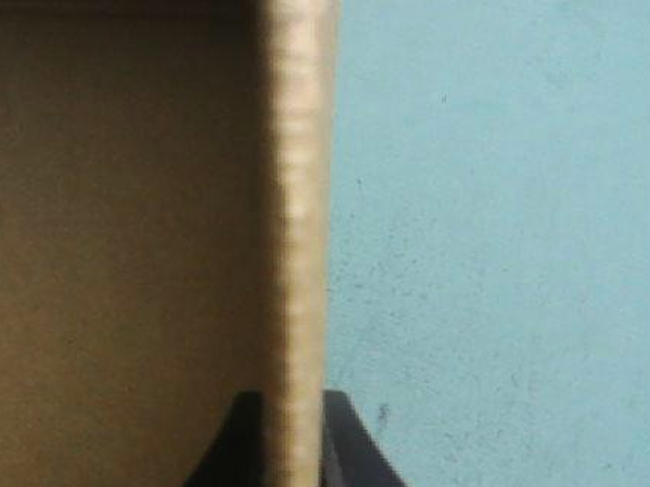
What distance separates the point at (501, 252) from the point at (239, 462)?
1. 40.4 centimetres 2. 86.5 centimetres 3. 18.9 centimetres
1.
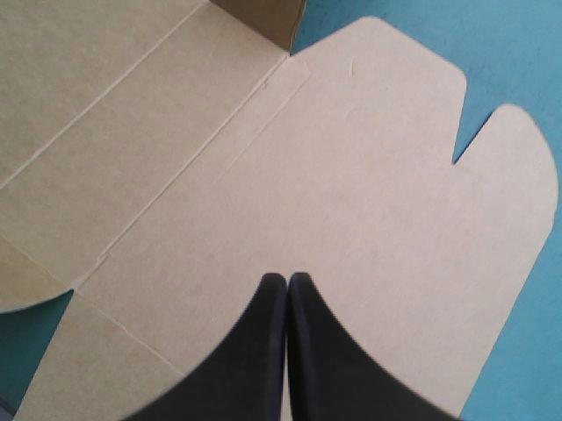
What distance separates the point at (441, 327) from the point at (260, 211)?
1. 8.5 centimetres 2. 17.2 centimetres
2.
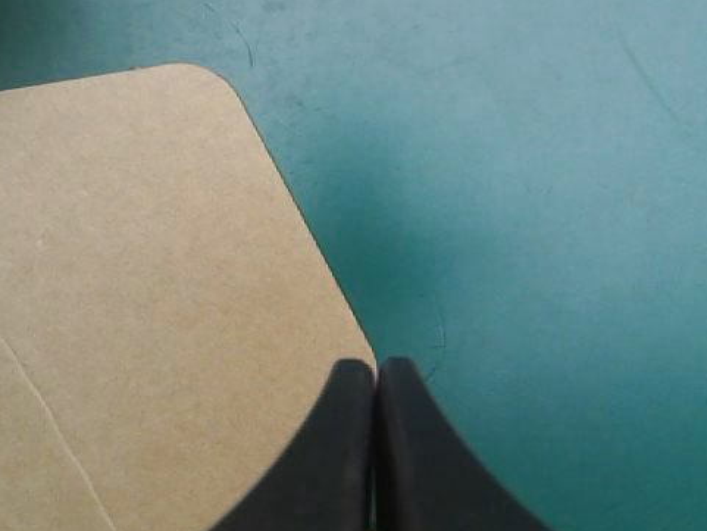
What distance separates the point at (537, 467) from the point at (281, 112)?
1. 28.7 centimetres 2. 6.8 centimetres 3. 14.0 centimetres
3.
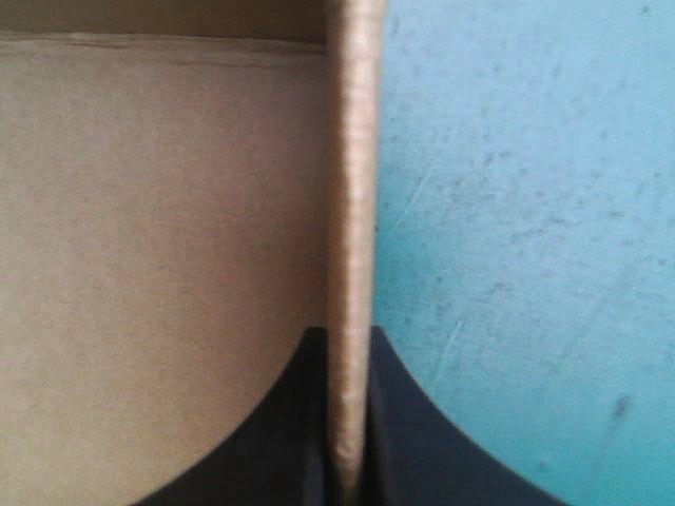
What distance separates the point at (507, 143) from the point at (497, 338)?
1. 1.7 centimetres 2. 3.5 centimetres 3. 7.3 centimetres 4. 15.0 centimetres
3.
